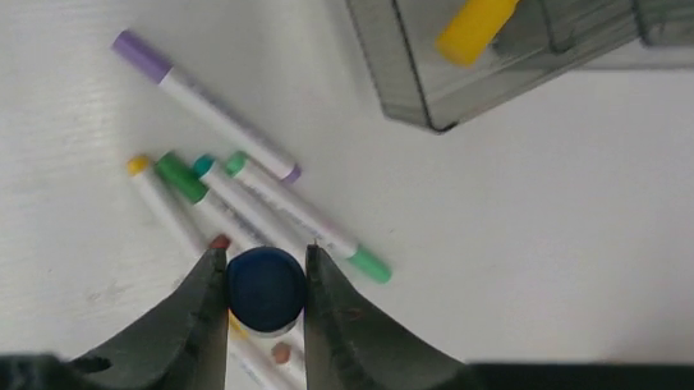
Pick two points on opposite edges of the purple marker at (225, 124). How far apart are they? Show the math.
Actual span ≈ 12.2 cm
Edge pixels: (117, 37), (296, 180)
Span in the image = sqrt((296 - 117)^2 + (180 - 37)^2) = 229 px
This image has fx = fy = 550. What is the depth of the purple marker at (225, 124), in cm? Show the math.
Distance = focal length * actual span / span in the image = 550 * 12.2 / 229 = 29.3 cm
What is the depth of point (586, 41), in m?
0.259
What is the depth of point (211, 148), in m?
0.310
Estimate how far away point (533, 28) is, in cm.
28.4
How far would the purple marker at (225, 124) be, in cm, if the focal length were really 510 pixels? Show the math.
Distance = focal length * actual span / span in the image = 510 * 12.2 / 229 = 27.2 cm
